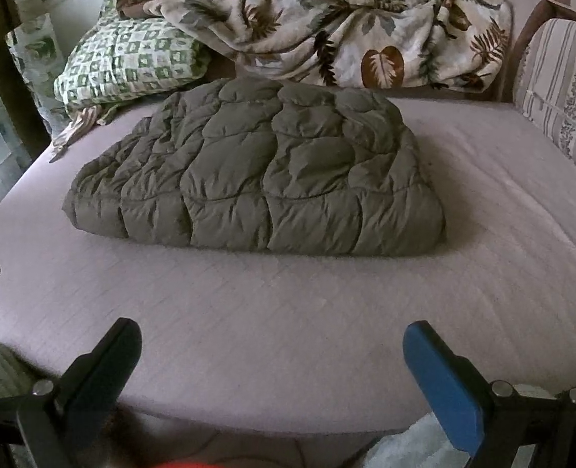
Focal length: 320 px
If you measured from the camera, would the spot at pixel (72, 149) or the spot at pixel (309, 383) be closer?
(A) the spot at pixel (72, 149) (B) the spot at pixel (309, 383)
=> (B) the spot at pixel (309, 383)
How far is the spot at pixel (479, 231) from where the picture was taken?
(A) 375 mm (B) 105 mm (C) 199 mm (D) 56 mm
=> (A) 375 mm
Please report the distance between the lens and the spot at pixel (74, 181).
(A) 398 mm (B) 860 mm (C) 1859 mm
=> (A) 398 mm
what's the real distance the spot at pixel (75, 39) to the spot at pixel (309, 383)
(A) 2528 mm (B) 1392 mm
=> (B) 1392 mm
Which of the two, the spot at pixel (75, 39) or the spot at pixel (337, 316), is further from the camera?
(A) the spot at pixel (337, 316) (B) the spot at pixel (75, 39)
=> (B) the spot at pixel (75, 39)
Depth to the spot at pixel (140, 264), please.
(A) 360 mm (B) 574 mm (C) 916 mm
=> (A) 360 mm
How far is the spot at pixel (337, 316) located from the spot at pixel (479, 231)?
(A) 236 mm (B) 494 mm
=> (A) 236 mm
